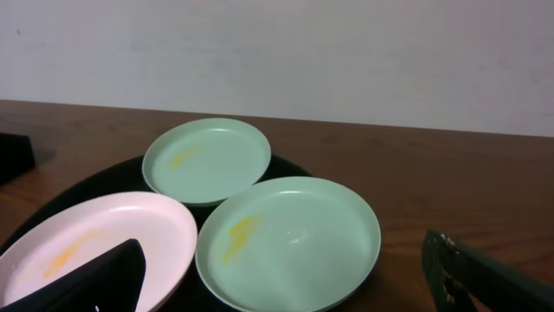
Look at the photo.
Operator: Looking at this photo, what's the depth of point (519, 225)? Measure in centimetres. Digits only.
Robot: 33.9
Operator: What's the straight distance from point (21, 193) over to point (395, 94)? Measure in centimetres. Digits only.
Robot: 62.3
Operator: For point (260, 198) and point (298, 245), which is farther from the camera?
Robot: point (260, 198)
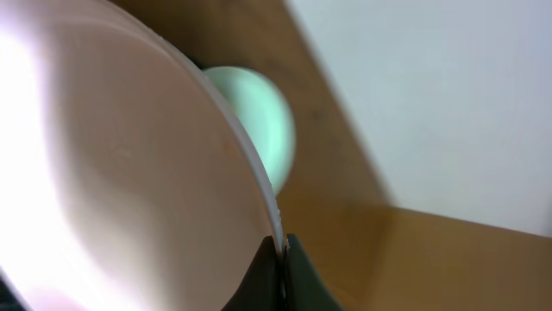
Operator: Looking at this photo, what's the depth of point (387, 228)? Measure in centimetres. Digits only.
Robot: 78.2
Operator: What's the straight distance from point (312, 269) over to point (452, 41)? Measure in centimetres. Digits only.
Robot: 37.6
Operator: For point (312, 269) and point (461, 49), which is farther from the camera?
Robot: point (461, 49)
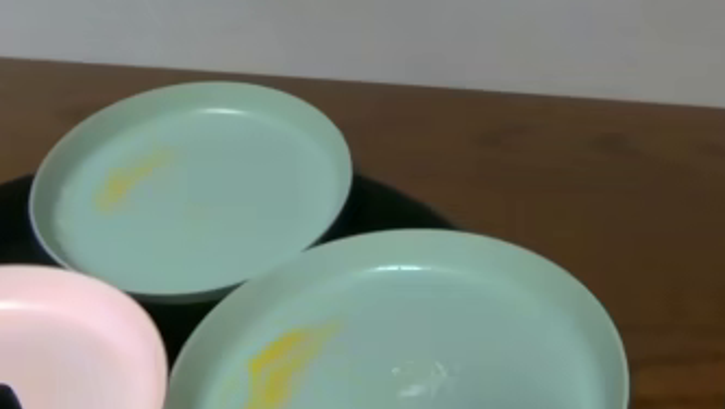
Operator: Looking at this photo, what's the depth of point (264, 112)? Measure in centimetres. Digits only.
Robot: 46.5
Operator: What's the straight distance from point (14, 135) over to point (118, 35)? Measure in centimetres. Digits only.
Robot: 14.4
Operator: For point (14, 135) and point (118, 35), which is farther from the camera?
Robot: point (118, 35)
